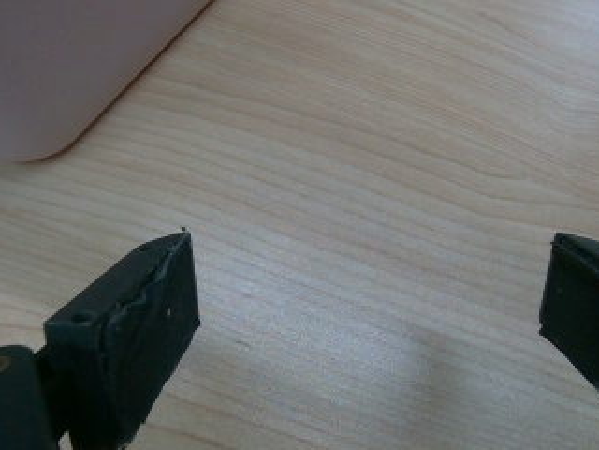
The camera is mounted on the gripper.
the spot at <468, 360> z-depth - 12.3 centimeters
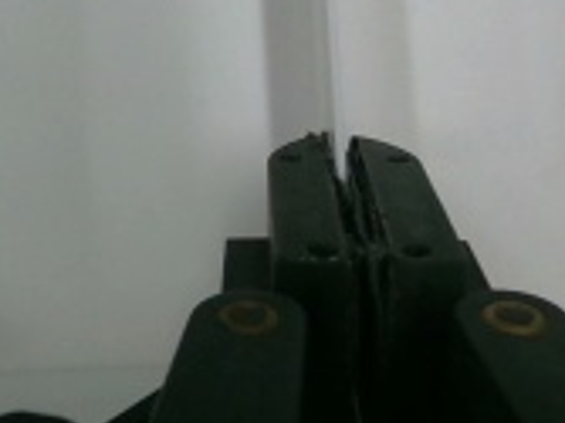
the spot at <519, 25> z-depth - 19.1 centimeters
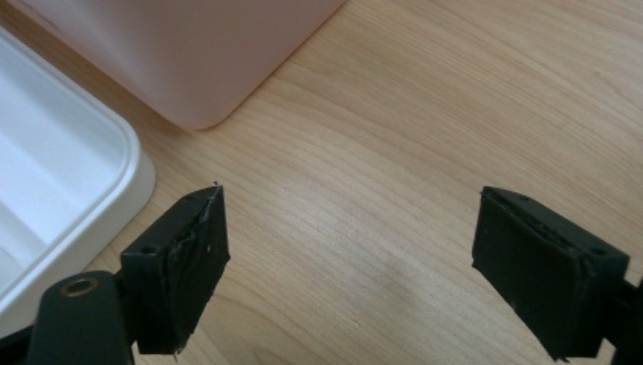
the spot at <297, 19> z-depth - 17.6 centimeters
